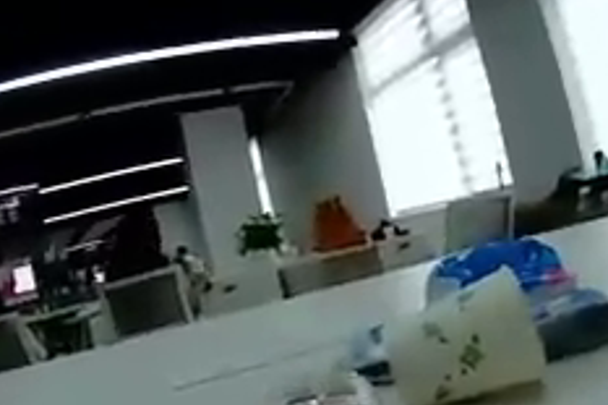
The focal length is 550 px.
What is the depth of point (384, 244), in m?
3.475
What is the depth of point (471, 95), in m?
3.762
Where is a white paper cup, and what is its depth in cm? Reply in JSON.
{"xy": [471, 346], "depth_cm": 31.8}
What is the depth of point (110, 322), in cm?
257.1
